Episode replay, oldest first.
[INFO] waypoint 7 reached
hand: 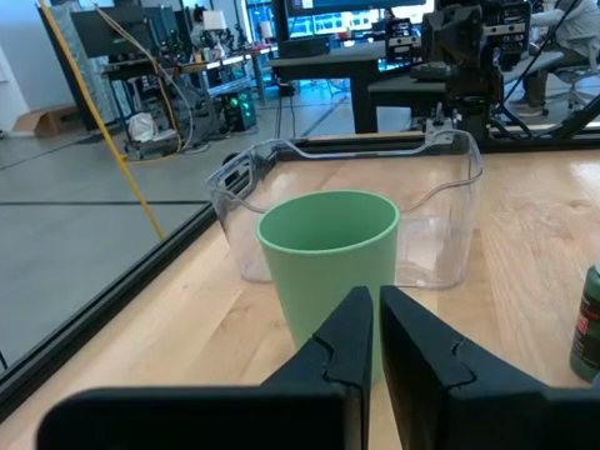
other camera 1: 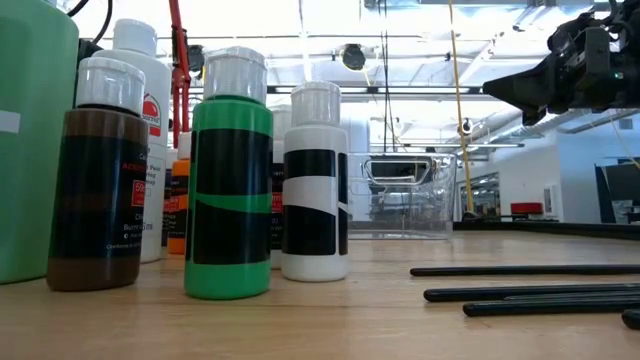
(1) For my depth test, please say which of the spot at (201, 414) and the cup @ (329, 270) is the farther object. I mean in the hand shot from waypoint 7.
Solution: The cup @ (329, 270)
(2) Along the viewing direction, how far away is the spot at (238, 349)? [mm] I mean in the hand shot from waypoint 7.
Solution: Roughly 336 mm
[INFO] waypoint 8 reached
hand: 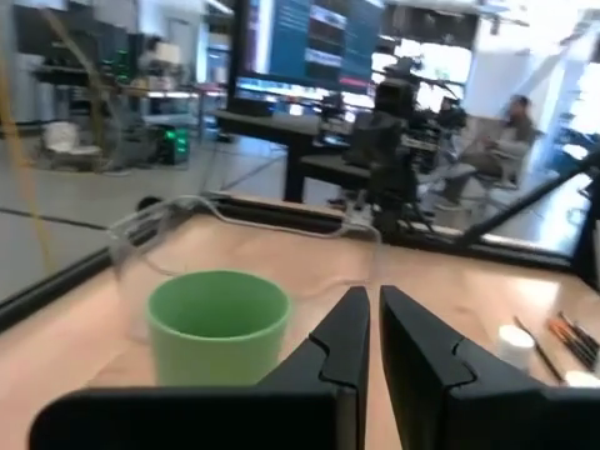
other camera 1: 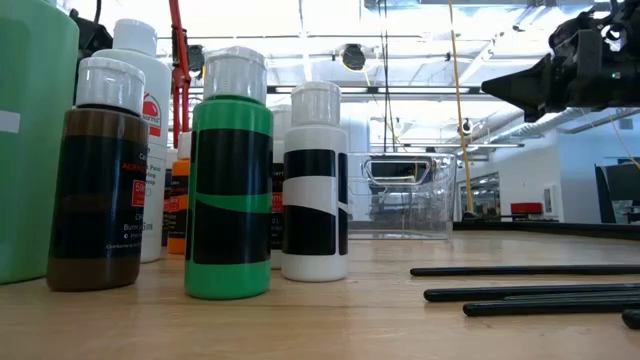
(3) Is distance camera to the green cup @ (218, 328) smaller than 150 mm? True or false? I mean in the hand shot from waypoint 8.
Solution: False
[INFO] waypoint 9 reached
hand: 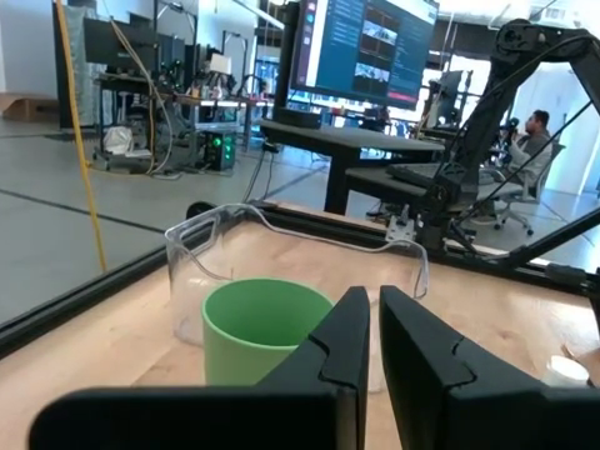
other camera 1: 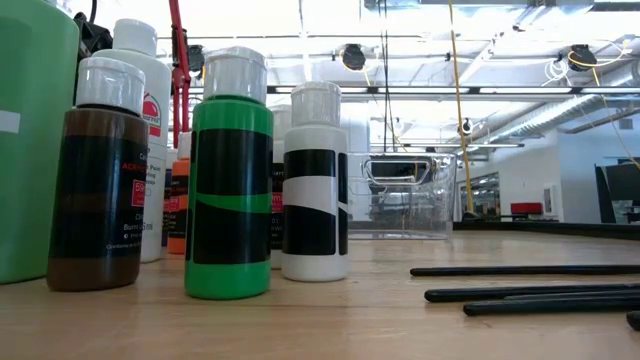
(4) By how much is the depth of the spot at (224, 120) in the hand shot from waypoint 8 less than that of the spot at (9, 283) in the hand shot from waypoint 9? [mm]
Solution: 694 mm
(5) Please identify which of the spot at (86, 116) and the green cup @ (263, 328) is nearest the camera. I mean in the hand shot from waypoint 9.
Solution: The green cup @ (263, 328)
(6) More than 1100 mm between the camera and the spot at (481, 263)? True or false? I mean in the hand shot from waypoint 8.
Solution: False
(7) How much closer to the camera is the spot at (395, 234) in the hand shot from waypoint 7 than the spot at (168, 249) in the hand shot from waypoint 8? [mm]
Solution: 386 mm
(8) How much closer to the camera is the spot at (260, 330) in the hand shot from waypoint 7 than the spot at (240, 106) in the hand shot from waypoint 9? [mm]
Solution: 5056 mm
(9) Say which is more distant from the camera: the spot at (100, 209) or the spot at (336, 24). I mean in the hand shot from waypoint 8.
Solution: The spot at (100, 209)
